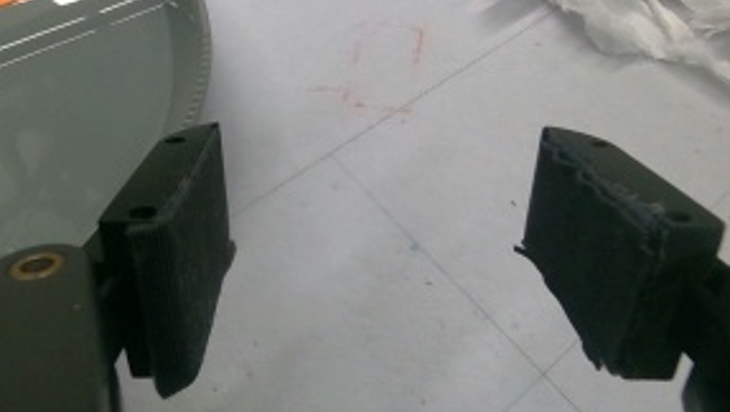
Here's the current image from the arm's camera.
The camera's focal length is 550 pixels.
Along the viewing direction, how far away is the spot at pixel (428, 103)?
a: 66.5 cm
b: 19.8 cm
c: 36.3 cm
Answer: b
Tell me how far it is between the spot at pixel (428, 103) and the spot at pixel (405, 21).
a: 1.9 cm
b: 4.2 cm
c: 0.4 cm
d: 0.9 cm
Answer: b
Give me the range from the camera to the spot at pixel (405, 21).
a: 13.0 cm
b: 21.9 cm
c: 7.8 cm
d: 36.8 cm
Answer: b
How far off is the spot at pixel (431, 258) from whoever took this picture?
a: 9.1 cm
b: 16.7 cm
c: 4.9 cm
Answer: b
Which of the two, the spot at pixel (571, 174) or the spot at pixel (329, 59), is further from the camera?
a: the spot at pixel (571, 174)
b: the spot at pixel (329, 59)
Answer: b
